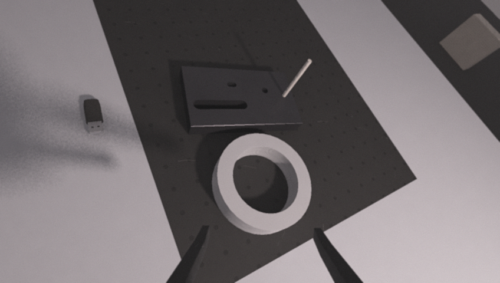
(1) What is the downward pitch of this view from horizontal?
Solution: 55°
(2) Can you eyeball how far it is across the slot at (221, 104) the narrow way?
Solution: 0.5 inches
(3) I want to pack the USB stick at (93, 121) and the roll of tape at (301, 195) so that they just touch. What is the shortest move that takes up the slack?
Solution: 4.6 inches
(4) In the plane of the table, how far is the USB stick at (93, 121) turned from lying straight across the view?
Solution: 69°
